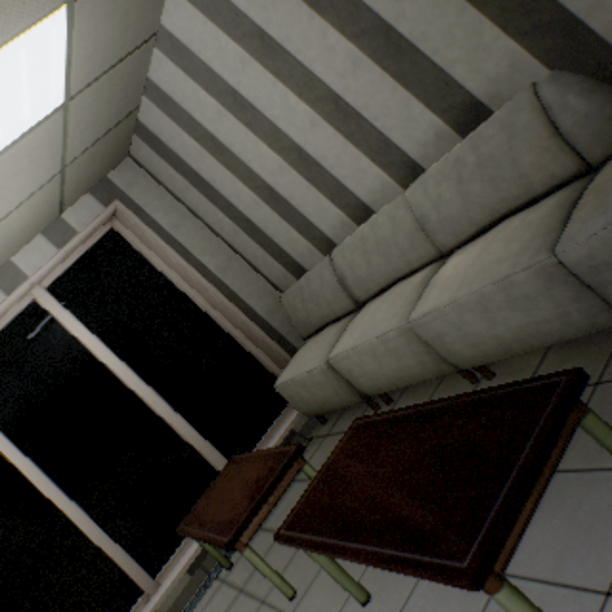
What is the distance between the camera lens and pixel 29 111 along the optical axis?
369 centimetres

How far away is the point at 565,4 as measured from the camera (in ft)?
9.48

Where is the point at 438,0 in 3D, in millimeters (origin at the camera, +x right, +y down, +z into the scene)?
(659, -1573, 3172)

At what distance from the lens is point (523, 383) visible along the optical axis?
2382mm

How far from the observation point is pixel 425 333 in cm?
391

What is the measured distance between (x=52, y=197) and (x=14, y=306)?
3.80 feet

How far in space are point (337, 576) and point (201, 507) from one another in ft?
6.68

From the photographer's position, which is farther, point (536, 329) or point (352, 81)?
point (352, 81)

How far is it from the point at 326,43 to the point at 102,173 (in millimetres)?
3088

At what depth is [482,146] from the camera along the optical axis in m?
3.57

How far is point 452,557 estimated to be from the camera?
194 centimetres

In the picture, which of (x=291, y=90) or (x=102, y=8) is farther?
(x=291, y=90)

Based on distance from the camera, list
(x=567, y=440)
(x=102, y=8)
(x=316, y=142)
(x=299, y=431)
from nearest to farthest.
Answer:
(x=567, y=440) → (x=102, y=8) → (x=316, y=142) → (x=299, y=431)

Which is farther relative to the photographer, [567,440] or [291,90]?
[291,90]

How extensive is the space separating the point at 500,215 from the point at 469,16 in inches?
44.2

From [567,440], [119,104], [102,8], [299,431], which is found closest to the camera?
[567,440]

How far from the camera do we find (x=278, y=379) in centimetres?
604

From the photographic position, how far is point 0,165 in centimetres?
390

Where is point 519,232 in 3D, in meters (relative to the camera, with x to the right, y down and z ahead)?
(1.05, -0.40, 3.34)

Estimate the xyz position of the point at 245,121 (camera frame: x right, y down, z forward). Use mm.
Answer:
(-495, -1475, 4733)

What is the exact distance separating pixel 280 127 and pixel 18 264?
2.90 m

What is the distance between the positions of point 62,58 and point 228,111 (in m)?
1.52

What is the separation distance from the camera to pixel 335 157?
4.48m
